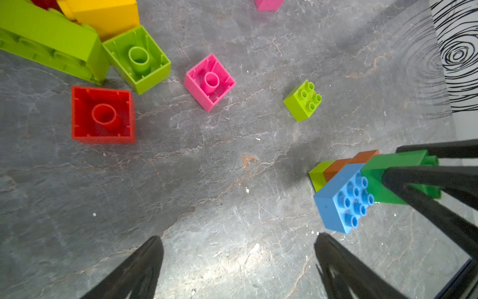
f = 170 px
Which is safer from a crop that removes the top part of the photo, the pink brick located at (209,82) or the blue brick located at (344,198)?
the blue brick
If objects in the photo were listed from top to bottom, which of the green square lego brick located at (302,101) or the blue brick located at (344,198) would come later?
the blue brick
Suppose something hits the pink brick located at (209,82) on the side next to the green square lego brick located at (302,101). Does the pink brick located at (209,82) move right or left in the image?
left
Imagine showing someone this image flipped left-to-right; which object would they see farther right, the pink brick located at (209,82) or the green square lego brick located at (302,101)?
the pink brick
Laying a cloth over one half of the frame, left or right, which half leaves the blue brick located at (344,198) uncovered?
left
